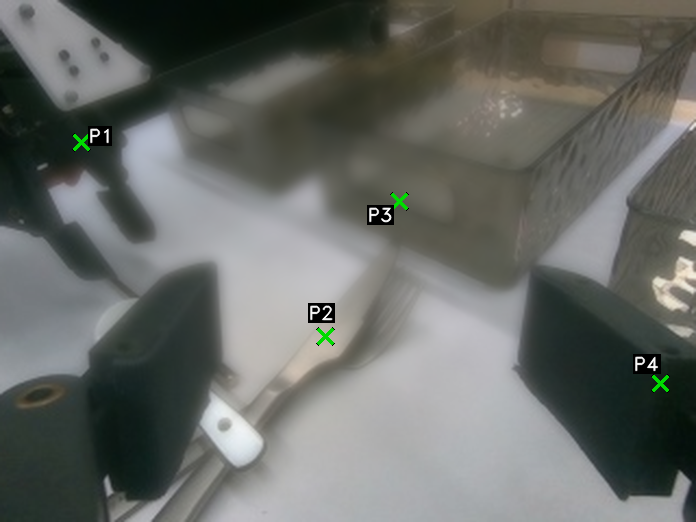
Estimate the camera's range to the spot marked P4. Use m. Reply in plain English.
Looking through the camera, the spot marked P4 is about 0.069 meters away.
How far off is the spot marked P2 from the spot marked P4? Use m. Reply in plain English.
The straight-line distance between the spot marked P4 and the spot marked P2 is 0.180 meters.
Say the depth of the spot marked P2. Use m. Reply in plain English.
Looking through the camera, the spot marked P2 is about 0.239 meters away.
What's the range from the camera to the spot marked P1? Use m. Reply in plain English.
The z-distance from the camera to the spot marked P1 is 0.270 meters.
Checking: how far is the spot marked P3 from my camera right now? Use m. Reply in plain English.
From the viewpoint of this photo, the spot marked P3 is 0.316 meters away.
